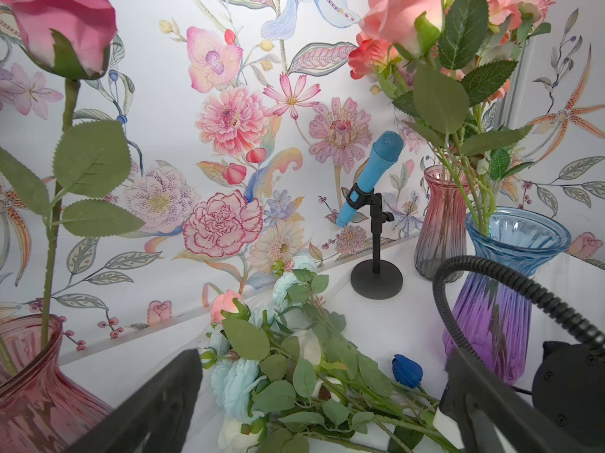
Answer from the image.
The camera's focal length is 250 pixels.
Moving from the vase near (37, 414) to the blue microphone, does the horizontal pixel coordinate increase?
yes
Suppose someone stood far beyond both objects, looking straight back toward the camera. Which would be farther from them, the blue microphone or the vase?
the vase
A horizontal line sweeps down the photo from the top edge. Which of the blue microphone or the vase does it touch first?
the blue microphone
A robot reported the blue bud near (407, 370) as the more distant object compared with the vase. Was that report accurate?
yes
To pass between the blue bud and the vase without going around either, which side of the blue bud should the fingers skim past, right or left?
left
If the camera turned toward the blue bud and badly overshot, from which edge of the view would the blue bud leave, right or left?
left
